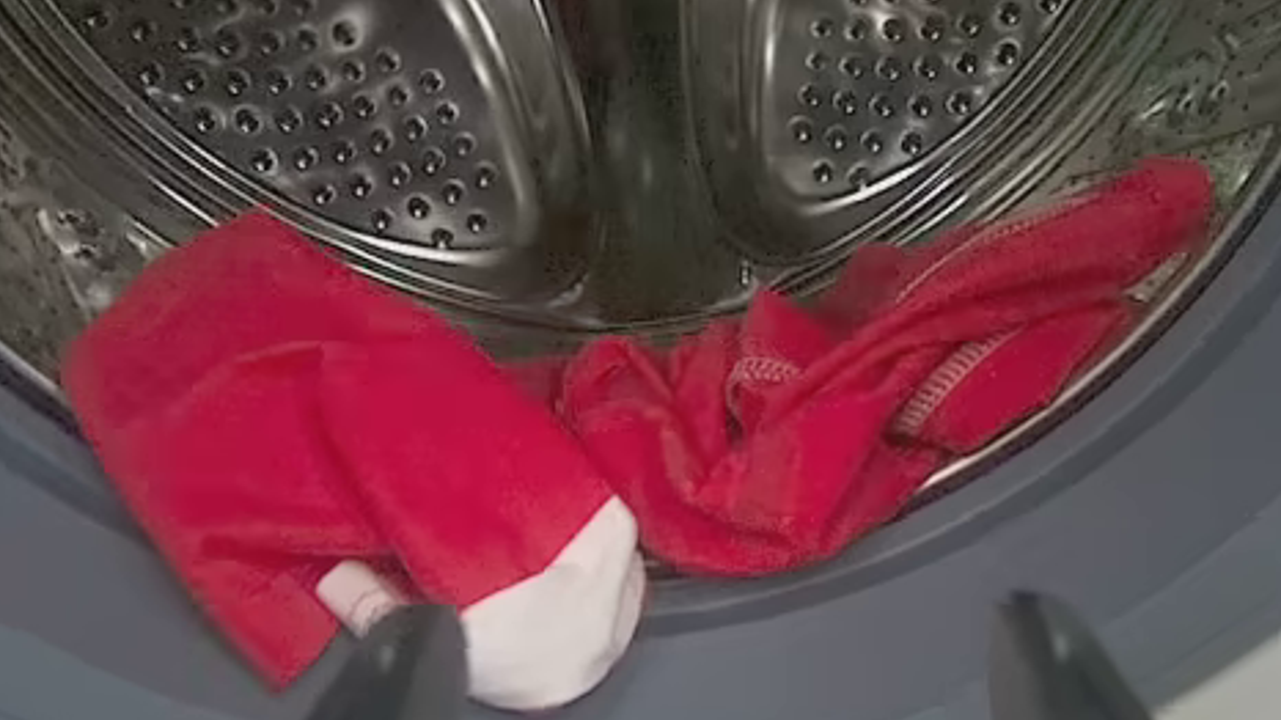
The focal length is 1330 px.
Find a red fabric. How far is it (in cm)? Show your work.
Location: (312, 432)
Edges: (169, 562), (451, 329)
Apparent size = √((451 − 169)² + (562 − 329)²) = 366 px
Actual size ≈ 7.6 cm
Distance from the camera = focal length × actual size / apparent size = 1330 × 7.6 / 366 = 27.6 cm
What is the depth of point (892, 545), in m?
0.302
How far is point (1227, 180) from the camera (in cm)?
28.5
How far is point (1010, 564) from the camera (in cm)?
28.0
